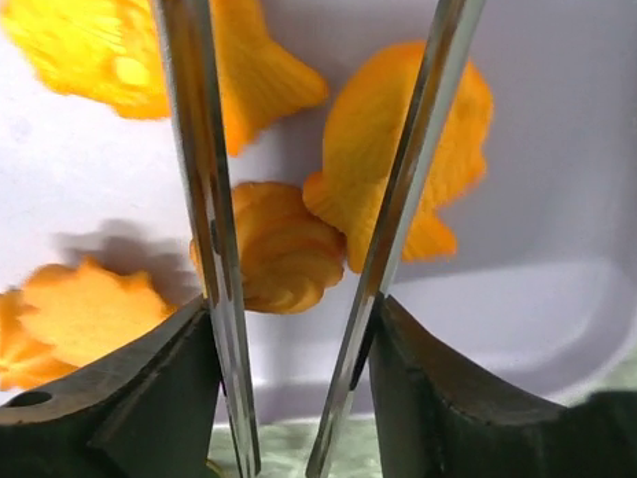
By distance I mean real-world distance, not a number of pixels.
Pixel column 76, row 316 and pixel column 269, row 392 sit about 7.1 centimetres from each other.
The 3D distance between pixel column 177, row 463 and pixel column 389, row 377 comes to 4.3 centimetres.
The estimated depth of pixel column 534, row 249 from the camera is 14.8 centimetres.
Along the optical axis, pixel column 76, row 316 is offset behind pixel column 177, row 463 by 4.8 centimetres.
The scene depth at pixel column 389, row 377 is 10.5 centimetres.
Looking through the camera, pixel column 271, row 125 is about 11.8 centimetres away.
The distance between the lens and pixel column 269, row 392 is 18.7 centimetres.
